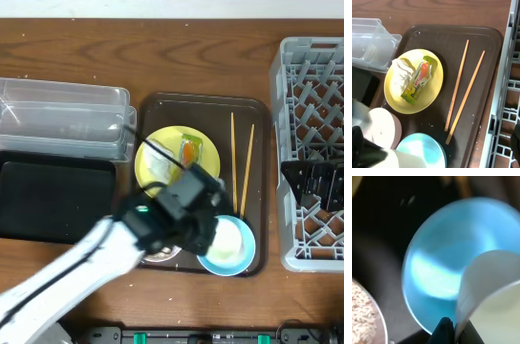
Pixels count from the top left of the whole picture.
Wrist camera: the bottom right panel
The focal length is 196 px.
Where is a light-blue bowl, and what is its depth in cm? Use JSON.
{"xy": [463, 252], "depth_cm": 20.1}
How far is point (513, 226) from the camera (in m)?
0.18
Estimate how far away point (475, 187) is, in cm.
19.6
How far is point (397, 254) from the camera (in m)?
0.18
